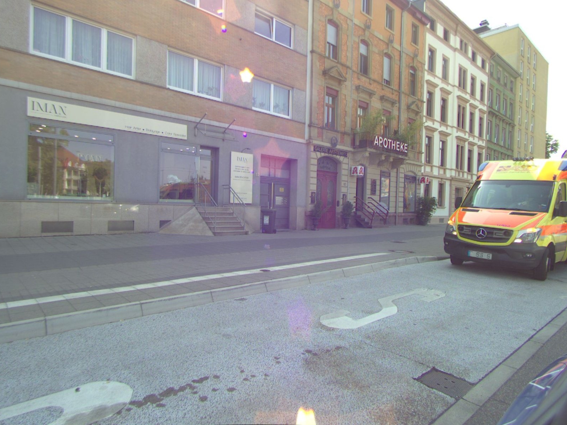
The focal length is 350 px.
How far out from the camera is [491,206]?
27.9 feet

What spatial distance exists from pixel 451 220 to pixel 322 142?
1127 cm

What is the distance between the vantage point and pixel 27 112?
397 inches

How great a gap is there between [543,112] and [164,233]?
5778 cm

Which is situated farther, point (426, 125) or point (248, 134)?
point (426, 125)

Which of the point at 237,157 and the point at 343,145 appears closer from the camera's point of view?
the point at 237,157

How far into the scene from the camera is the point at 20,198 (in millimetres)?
10088

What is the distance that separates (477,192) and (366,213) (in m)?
11.2

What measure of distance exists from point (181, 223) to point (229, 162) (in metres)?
3.67

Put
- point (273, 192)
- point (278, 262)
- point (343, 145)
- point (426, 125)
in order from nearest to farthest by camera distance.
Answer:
1. point (278, 262)
2. point (273, 192)
3. point (343, 145)
4. point (426, 125)

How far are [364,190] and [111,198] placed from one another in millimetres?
15490

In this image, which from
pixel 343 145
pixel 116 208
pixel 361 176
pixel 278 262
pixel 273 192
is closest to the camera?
pixel 278 262

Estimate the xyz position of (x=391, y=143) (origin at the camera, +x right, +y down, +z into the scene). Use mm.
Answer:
(6701, -4137, 22481)

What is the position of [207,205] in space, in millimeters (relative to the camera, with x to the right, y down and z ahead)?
(-3150, -288, 14259)

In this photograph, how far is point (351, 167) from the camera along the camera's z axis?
21.4 metres

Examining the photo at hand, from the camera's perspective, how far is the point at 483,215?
323 inches

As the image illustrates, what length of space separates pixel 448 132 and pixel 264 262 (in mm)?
28521

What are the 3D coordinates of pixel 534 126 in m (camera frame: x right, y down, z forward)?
(32.74, -10.91, 48.48)

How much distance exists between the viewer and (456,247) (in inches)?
331

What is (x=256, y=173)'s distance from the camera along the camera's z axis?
16.4m

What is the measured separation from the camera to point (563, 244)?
329 inches

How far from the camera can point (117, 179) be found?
12041mm

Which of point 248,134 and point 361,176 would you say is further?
point 361,176
